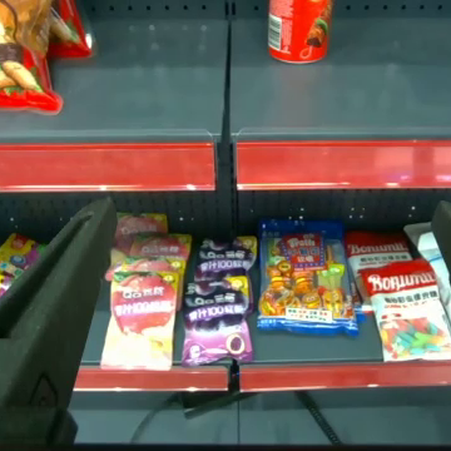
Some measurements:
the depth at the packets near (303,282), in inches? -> 26.9 in.
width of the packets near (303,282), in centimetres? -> 14.9 cm.
